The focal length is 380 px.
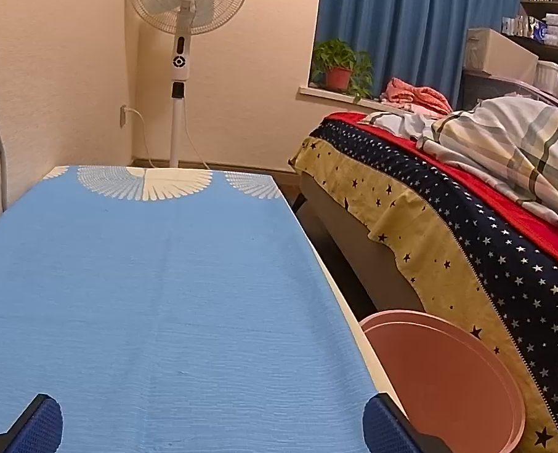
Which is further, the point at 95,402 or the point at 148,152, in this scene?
the point at 148,152

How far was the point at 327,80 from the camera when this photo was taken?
1962 millimetres

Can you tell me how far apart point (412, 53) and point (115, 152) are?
6.652 ft

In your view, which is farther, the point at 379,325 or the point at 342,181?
the point at 342,181

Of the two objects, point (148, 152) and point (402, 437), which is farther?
point (148, 152)

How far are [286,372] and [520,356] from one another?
1.067 ft

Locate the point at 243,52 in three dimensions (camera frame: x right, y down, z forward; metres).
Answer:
(-0.128, -0.790, 1.580)

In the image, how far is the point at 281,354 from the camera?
0.327 m

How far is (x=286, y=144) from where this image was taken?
1813 millimetres

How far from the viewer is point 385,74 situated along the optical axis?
232.5 cm

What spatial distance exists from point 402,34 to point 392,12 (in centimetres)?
16.6

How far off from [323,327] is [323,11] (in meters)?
2.315

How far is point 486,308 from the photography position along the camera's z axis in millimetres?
478

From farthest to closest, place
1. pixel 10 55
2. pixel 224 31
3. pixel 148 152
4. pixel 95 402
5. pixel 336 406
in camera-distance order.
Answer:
pixel 148 152 → pixel 224 31 → pixel 10 55 → pixel 336 406 → pixel 95 402

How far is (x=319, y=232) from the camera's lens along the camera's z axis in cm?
142.1

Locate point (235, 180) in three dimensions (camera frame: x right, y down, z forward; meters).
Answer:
(-0.083, -0.091, 0.742)

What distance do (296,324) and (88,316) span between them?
20.5 centimetres

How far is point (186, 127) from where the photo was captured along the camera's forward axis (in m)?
1.665

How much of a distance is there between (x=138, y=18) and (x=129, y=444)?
1674 millimetres

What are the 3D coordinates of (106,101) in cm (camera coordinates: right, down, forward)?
(-52.5, -42.0, 107.7)

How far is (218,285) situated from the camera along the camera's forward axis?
1.342 ft

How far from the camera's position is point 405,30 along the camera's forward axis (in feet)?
7.263

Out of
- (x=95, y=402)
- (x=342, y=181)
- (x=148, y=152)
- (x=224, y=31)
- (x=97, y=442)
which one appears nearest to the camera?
(x=97, y=442)
